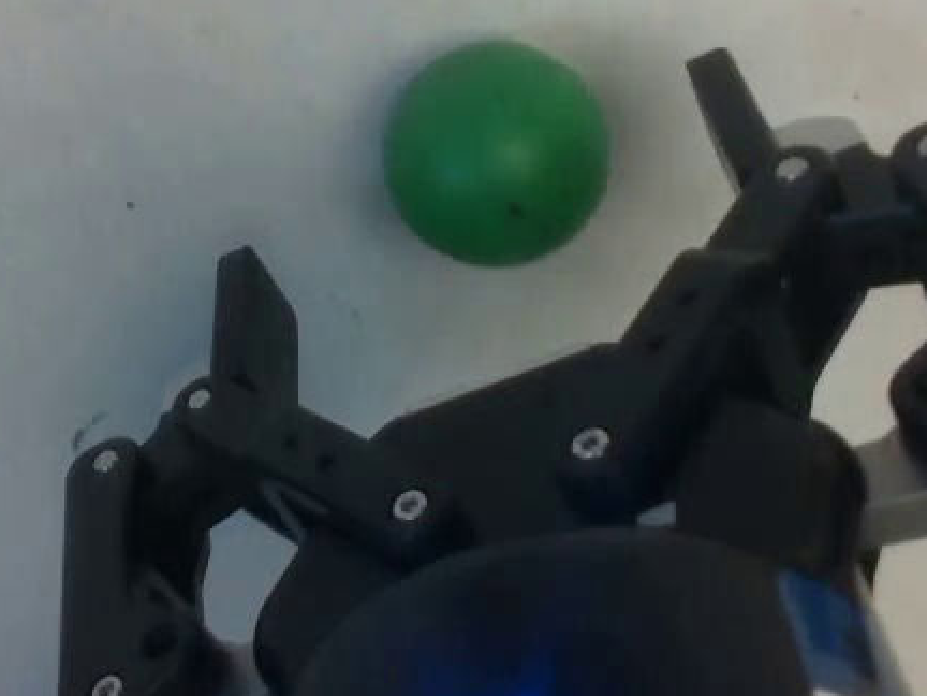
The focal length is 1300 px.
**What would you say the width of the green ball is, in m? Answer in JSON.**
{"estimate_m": 0.043}

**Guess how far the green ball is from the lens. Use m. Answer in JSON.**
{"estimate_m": 0.241}

